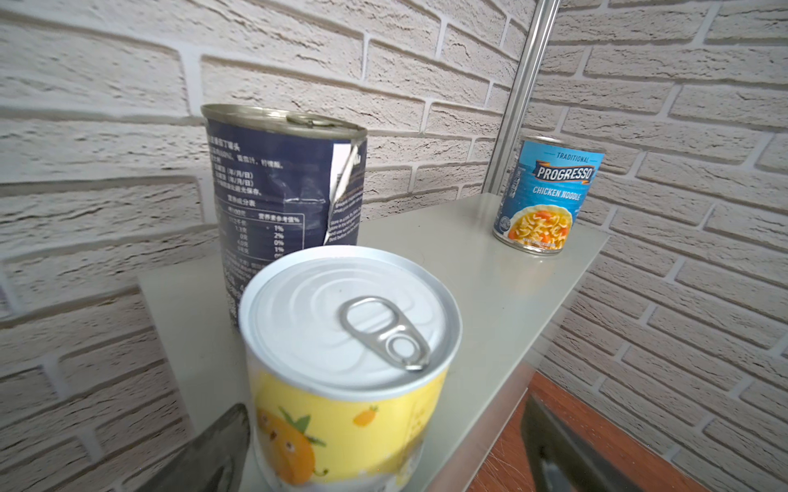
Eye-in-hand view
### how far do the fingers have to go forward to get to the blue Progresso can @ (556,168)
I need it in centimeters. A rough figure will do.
23 centimeters from the fingertips.

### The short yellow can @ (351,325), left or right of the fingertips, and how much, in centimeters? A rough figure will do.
Approximately 1 centimeter to the left.

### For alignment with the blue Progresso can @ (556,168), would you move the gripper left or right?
Right, as far as I can tell.

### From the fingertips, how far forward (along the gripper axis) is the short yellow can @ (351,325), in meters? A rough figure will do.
0.01 meters.

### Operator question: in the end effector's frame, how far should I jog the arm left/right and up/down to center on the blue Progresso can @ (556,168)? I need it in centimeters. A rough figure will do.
Shift 18 centimeters right and 4 centimeters up.

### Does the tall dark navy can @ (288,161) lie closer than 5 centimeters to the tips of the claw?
no

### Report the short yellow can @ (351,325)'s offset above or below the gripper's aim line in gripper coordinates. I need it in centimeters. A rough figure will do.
The up/down offset of the short yellow can @ (351,325) from the tool axis, in the tool frame, is 3 centimeters up.

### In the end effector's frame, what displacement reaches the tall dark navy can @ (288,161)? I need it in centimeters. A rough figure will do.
You'd move 4 centimeters left, 7 centimeters up and 5 centimeters forward.

